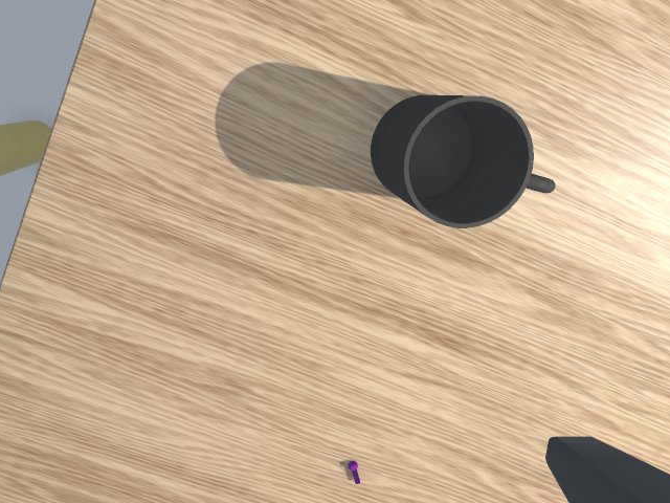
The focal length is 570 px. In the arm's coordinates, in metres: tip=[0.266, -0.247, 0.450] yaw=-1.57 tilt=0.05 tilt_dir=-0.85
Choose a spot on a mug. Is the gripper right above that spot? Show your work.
Mug: pixel (455, 157)
Going straight down, the gripper lands at: (248, 172)
Error right in the image: about 0.159 m
Error up in the image: about 0.013 m
Image right, in the arm's axes = (cos(yaw), sin(yaw)) = (cos(-1.57), sin(-1.57)) = (0.001, -1.000)
Image up, in the arm's axes = (-sin(yaw), cos(yaw)) = (1.000, 0.001)
Move = error right * image right + error up * image up = 0.159 * (0.001, -1.000) + 0.013 * (1.000, 0.001) = (0.013, -0.159) m
Target = tip + move = (0.266, -0.247) + (0.013, -0.159) = (0.279, -0.406) m
Distance to move = sqrt(0.013^2 + (-0.159)^2) = 0.160 m
Lined up (within 0.02 m)? 0.160 >= 0.02, so no
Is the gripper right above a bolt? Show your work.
Bolt: pixel (354, 467)
Going straight down, the gripper lands at: (248, 172)
Error right in the image: about 0.093 m
Error up in the image: about -0.260 m
Image right, in the arm's axes = (cos(yaw), sin(yaw)) = (cos(-1.57), sin(-1.57)) = (0.001, -1.000)
Image up, in the arm's axes = (-sin(yaw), cos(yaw)) = (1.000, 0.001)
Move = error right * image right + error up * image up = 0.093 * (0.001, -1.000) + (-0.260) * (1.000, 0.001) = (-0.260, -0.093) m
Target = tip + move = (0.266, -0.247) + (-0.260, -0.093) = (0.006, -0.340) m
Distance to move = sqrt((-0.260)^2 + (-0.093)^2) = 0.276 m
Lined up (within 0.02 m)? 0.276 >= 0.02, so no
